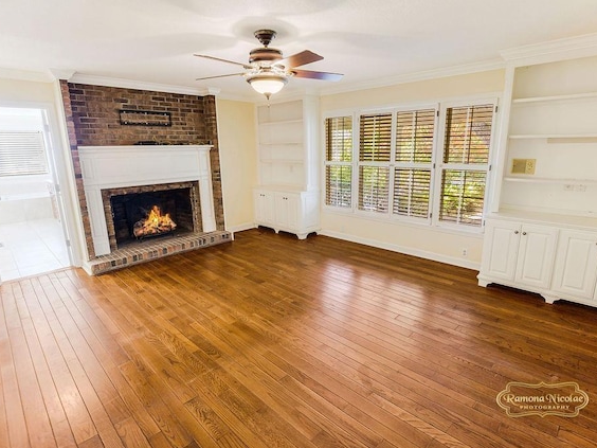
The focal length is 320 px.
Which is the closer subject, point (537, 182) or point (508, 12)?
point (508, 12)

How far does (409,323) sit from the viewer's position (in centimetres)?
302

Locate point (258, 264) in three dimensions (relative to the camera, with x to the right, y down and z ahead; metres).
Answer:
(-0.57, 0.58, 4.63)

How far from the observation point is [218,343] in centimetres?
281

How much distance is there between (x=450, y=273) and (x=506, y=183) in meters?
1.30

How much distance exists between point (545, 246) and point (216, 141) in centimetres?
499

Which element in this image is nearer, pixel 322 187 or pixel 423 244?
pixel 423 244

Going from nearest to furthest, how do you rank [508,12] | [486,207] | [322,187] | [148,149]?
1. [508,12]
2. [486,207]
3. [148,149]
4. [322,187]

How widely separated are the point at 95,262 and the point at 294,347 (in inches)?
129

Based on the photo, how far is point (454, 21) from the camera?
2488mm

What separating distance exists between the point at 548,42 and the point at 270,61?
267 cm

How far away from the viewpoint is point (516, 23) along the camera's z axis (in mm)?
2548

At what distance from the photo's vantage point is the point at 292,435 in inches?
74.5

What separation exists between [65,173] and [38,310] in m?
1.90

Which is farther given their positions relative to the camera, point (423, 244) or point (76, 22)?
point (423, 244)

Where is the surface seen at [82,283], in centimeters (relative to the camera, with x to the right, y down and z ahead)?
(-273, 75, 412)

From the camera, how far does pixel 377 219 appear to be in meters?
5.21

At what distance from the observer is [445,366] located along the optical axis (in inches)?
95.7

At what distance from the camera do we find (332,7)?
7.34ft

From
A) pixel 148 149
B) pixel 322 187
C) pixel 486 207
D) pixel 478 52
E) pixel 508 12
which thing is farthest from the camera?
pixel 322 187

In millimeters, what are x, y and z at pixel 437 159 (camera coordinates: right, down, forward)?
(1910, -884, 4355)

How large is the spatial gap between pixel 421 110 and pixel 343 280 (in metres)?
2.57

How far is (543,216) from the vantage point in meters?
3.46
